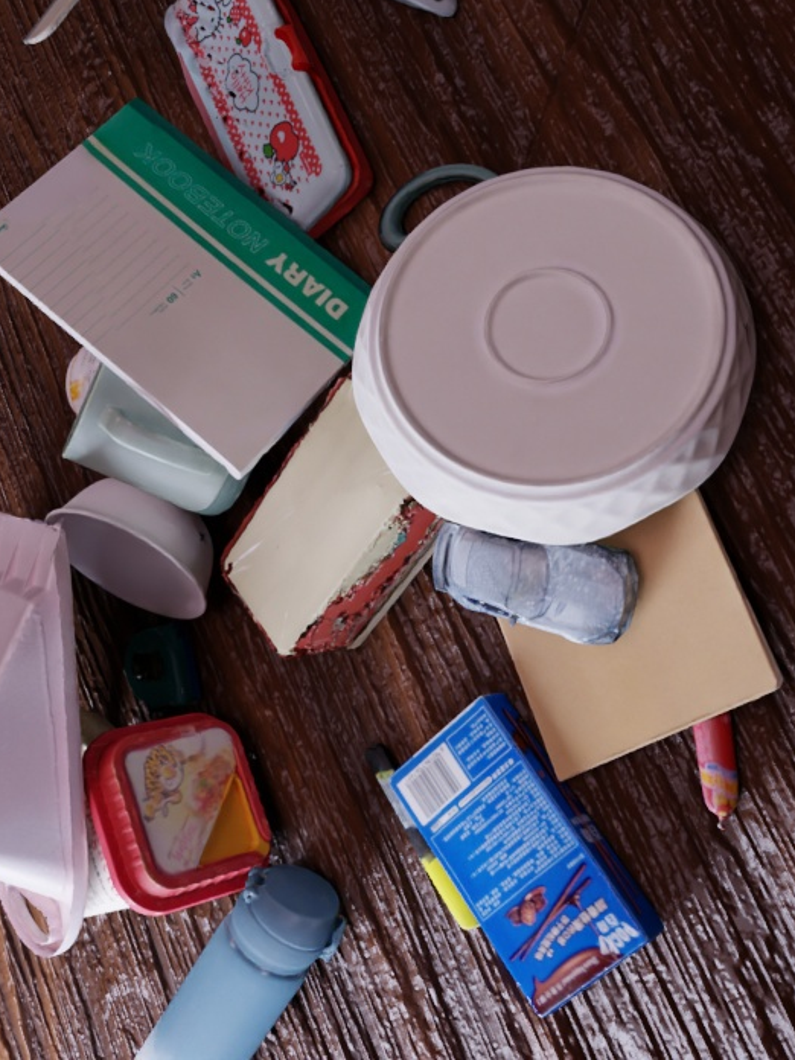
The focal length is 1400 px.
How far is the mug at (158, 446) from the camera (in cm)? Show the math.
Opposite edges: (75, 402), (245, 484)
Actual span across the view ≈ 11.4 cm
Span in pixels = √((245 - 75)² + (484 - 402)²) = 189 px
Distance from the camera = focal length · actual span / span in pixels = 1400 · 11.4 / 189 = 84.4 cm
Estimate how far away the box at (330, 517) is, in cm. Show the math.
Opposite edges: (346, 377), (280, 654)
Actual span across the view ≈ 16.5 cm
Span in pixels = √((346 - 280)² + (654 - 377)²) = 285 px
Distance from the camera = focal length · actual span / span in pixels = 1400 · 16.5 / 285 = 81.1 cm
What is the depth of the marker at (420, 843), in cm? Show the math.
Opposite edges: (372, 746), (469, 931)
Actual span across the view ≈ 12.3 cm
Span in pixels = √((469 - 372)² + (931 - 746)²) = 209 px
Distance from the camera = focal length · actual span / span in pixels = 1400 · 12.3 / 209 = 82.4 cm
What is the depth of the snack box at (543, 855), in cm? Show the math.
Opposite edges: (434, 735), (604, 976)
Actual span across the view ≈ 16.3 cm
Span in pixels = √((604 - 434)² + (976 - 735)²) = 295 px
Distance from the camera = focal length · actual span / span in pixels = 1400 · 16.3 / 295 = 77.4 cm
